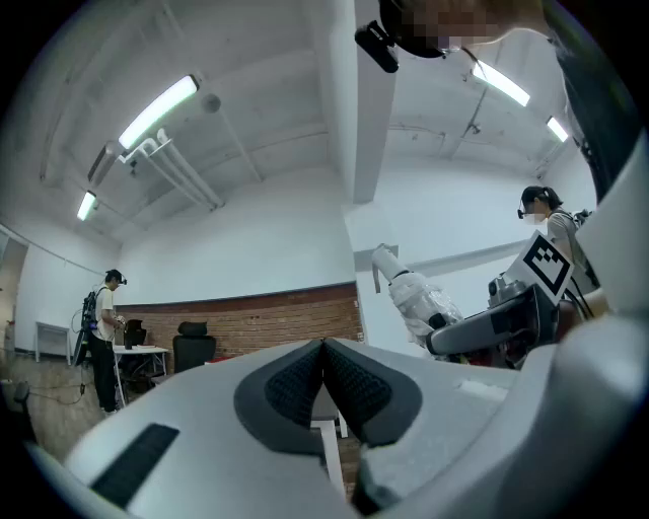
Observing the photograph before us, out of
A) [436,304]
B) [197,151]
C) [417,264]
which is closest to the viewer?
[436,304]

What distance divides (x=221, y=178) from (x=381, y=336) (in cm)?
295.3

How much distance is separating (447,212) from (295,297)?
207.1 centimetres

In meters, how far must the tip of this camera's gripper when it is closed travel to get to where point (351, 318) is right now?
1.474

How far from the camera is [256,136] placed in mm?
1550

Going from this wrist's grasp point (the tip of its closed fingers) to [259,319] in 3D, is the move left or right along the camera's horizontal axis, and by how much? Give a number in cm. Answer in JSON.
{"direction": "left", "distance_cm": 69.7}

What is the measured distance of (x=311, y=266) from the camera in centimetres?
155.3

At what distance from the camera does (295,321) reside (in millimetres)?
1520

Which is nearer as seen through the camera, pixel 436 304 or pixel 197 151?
pixel 436 304

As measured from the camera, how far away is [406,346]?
1122mm

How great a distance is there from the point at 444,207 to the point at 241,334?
2.858 meters

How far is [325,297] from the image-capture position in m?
1.568

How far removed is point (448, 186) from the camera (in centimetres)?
166.1

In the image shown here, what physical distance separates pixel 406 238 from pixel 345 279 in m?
0.771

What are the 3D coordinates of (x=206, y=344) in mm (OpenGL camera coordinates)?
(-1262, -907, -1335)

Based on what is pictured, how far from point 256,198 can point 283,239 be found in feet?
2.935

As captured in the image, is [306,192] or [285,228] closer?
[285,228]

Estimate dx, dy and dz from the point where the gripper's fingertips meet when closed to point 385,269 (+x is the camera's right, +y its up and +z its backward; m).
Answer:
(0.088, 0.042, -0.109)

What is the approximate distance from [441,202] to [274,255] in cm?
214.9

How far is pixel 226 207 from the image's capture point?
206.4cm

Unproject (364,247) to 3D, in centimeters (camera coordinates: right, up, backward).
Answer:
(37.4, 12.1, -130.5)

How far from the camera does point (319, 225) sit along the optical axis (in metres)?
1.703

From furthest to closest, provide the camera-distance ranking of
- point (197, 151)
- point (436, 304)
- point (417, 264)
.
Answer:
point (197, 151) > point (417, 264) > point (436, 304)

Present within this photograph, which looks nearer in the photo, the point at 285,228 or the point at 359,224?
the point at 359,224

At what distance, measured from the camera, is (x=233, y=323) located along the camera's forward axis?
1597mm

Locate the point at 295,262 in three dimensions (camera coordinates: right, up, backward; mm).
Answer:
(-271, -3, -1591)

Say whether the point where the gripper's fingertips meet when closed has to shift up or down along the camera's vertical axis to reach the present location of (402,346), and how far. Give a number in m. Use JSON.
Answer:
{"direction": "down", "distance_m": 0.668}
